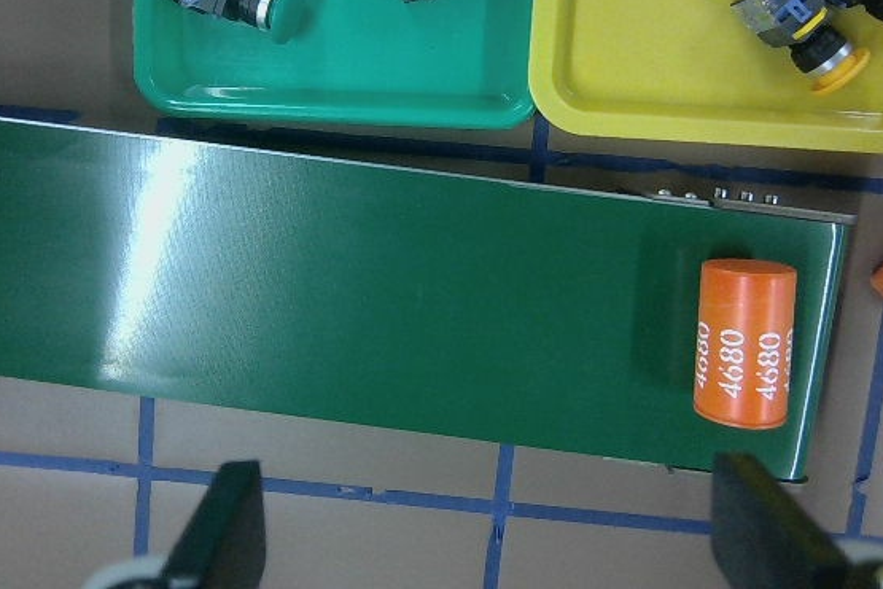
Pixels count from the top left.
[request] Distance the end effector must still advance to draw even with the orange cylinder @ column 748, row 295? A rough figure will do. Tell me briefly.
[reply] About 22 centimetres, forward only.
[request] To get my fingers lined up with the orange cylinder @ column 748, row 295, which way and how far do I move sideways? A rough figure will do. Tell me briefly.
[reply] 15 centimetres right, approximately.
